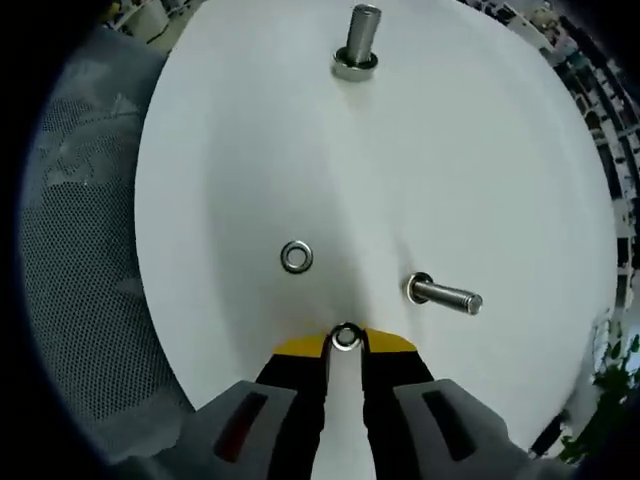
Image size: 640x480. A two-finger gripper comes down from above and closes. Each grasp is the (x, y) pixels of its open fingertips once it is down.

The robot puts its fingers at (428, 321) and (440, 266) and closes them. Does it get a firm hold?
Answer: Yes

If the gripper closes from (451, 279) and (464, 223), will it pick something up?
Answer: No

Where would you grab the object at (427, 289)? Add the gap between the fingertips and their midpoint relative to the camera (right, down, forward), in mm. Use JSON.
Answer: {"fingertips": [[428, 323], [446, 265]], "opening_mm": 31, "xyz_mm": [52, 28, 97]}

